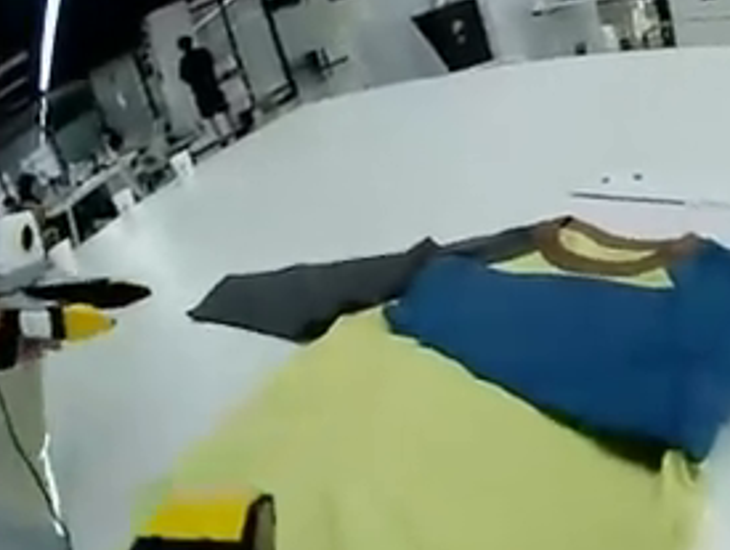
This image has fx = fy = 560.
Of the pair the grey sleeve at pixel column 303, row 285 and the brown collar at pixel column 609, row 251, the one farther out is the grey sleeve.
Measured in 3D, the distance from the spot at pixel column 657, row 70 to the spot at pixel column 370, row 59 is 110.6 inches.
As for the spot at pixel column 484, row 530 and the spot at pixel column 375, row 59, the farther away is the spot at pixel column 375, row 59.
In this photo, of the spot at pixel column 657, row 70 and the spot at pixel column 248, row 142, the more distant one is the spot at pixel column 248, row 142.
With the spot at pixel column 370, row 59 set to zero depth, the spot at pixel column 272, row 27 sits at 86.0 inches.
The photo places the spot at pixel column 489, row 511 at a depth of 10.1 inches.
